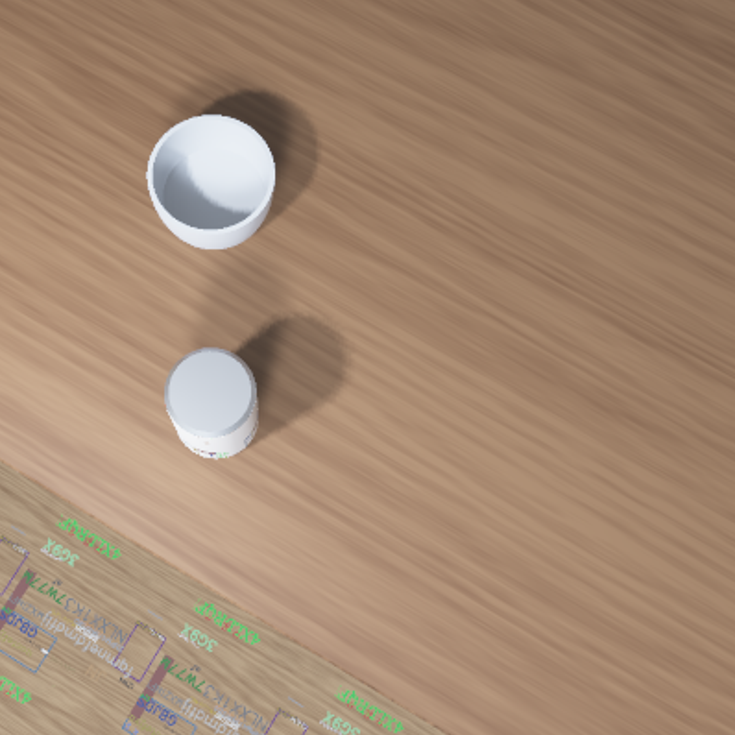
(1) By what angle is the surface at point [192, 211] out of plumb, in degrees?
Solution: 90°.
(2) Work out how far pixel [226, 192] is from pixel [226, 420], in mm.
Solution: 256 millimetres.
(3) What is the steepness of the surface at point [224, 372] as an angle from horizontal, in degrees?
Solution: 0°.
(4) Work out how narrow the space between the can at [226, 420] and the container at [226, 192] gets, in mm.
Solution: 115 millimetres.
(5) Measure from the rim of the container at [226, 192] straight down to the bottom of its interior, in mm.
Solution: 51 millimetres.
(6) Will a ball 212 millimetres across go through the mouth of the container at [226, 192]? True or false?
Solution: False.
